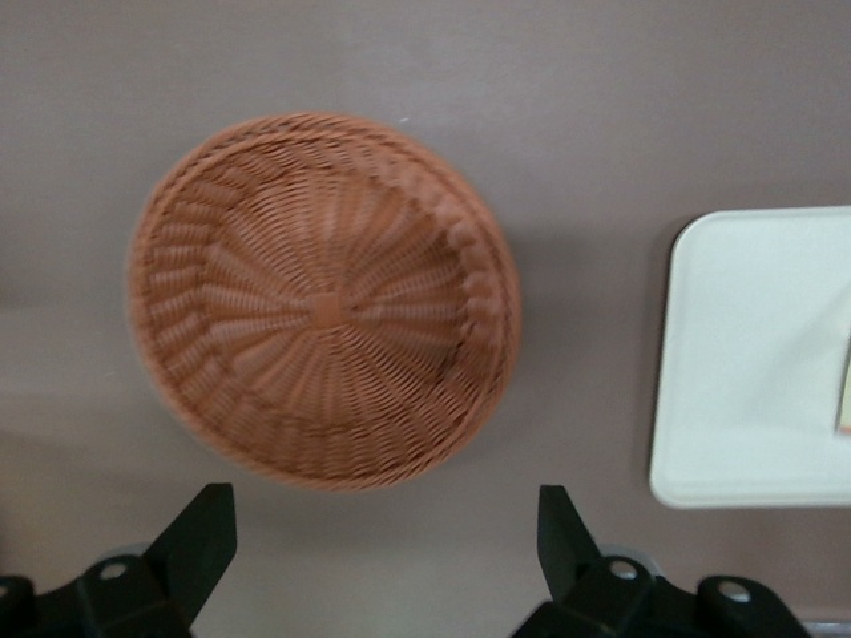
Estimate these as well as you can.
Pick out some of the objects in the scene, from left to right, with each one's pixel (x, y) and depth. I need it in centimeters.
1. brown wicker basket: [323, 301], 42.6 cm
2. white plastic tray: [757, 340], 42.5 cm

